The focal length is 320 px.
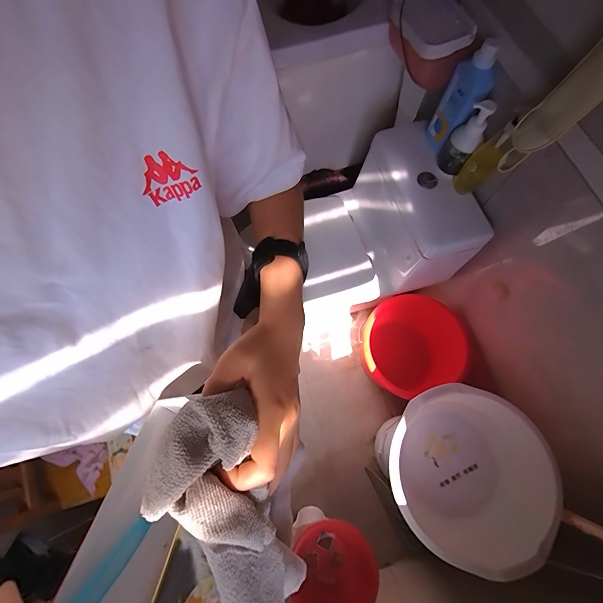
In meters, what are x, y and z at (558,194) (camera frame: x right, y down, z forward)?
(0.555, -0.230, 0.690)

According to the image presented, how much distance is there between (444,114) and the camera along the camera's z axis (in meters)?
0.856

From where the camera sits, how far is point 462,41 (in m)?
0.734

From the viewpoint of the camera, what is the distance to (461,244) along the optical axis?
0.819 meters

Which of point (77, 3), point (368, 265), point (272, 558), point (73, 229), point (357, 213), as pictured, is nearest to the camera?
point (77, 3)

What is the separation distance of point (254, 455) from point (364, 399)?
1201 millimetres

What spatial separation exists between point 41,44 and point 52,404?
0.228 metres

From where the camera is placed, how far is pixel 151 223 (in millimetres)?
226

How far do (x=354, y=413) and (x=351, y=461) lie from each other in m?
0.179

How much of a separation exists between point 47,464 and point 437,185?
4.540ft

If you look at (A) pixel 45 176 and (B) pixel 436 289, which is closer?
(A) pixel 45 176

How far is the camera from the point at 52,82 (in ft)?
0.500

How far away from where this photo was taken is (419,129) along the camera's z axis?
928 mm

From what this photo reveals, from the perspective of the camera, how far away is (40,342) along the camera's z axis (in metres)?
0.208

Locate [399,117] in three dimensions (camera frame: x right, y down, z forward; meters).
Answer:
(0.301, -0.565, 0.980)

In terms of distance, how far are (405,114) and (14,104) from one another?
1032mm

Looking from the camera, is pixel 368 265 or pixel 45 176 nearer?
pixel 45 176

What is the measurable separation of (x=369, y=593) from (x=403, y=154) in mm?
1223

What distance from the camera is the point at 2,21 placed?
13.2 cm

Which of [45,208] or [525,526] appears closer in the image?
[45,208]

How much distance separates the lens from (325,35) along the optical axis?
3.485ft

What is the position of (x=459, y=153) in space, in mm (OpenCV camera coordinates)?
(406, -379, 819)

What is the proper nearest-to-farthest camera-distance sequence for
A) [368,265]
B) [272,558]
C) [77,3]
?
[77,3] → [272,558] → [368,265]
